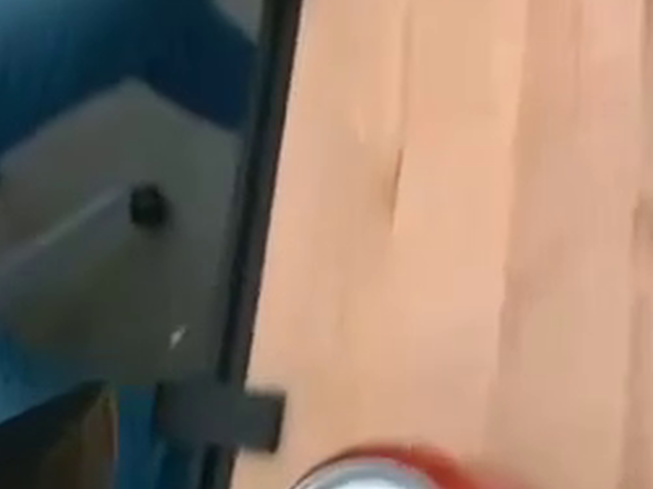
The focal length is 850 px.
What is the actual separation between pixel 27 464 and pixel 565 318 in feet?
0.86

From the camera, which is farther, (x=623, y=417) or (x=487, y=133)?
(x=487, y=133)

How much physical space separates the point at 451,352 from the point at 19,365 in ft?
1.86

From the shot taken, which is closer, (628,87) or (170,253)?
(628,87)

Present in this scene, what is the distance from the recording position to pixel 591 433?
0.30 metres

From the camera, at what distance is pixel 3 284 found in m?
1.38

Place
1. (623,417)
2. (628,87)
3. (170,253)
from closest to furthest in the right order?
(623,417) → (628,87) → (170,253)

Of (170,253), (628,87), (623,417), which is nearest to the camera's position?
(623,417)

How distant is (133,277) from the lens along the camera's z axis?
1.34 meters

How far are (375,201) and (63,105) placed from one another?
64.0cm

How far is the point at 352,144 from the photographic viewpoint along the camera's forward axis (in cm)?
36.6

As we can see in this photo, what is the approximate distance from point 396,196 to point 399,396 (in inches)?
3.25

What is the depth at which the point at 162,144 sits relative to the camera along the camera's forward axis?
1391 mm

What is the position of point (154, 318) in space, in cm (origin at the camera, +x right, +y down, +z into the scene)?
(-26.7, 11.6, 130.7)

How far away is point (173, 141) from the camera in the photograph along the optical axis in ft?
4.55

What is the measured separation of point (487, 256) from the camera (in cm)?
33.0

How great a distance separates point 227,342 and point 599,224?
6.28 inches

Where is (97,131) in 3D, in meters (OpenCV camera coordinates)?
(-0.392, -0.193, 1.447)

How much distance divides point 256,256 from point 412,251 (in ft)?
0.23

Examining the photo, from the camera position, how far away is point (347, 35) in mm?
382

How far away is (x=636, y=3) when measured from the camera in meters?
0.34

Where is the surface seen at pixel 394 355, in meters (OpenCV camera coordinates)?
(0.027, 0.044, 0.333)

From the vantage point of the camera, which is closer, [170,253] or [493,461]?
[493,461]
